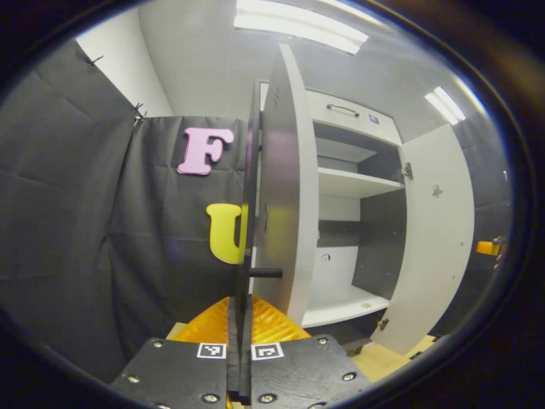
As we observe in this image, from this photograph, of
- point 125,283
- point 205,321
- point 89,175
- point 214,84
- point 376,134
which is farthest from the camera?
point 214,84

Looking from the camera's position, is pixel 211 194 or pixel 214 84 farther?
pixel 214 84

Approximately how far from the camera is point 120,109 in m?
0.325

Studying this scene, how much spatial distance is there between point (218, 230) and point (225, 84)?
0.982m

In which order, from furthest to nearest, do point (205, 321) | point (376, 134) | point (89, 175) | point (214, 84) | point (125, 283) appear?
point (214, 84) → point (125, 283) → point (89, 175) → point (376, 134) → point (205, 321)

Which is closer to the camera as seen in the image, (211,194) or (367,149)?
(367,149)

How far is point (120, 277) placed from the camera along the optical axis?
343 mm

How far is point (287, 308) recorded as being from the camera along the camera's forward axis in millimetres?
101

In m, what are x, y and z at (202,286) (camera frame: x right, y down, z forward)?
(-0.175, 0.246, 0.408)

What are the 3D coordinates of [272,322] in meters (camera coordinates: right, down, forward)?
(0.004, 0.081, 0.089)

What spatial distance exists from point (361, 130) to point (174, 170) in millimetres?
425

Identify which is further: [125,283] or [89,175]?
[125,283]

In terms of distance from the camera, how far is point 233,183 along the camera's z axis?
1.489 feet

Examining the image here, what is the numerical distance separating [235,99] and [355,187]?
1.060 m

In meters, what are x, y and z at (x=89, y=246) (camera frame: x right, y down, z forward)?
(-0.488, 0.134, 0.288)

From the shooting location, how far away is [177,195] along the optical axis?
1.338ft

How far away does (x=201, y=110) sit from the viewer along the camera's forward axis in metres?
1.034

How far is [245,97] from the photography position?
0.954m

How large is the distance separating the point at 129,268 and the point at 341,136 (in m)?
0.602

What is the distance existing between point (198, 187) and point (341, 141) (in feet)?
1.131

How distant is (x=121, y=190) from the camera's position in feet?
1.192

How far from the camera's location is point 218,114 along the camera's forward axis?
1.091 metres

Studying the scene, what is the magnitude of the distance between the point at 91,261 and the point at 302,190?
22.61 inches
